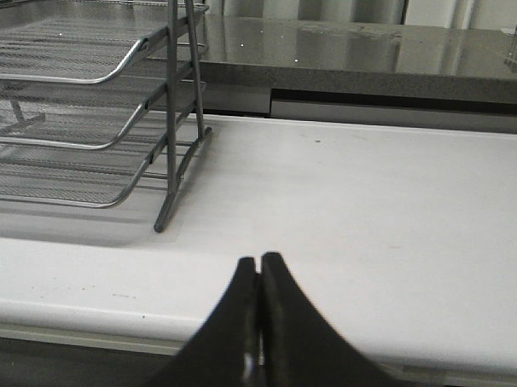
Along its own axes, the gripper should go toward the rack at (79, 77) by 15.8 centimetres left and 1.9 centimetres up.
Measured along the approach axis, the fingertips are short of the rack at (79, 77) by 27.4 centimetres.
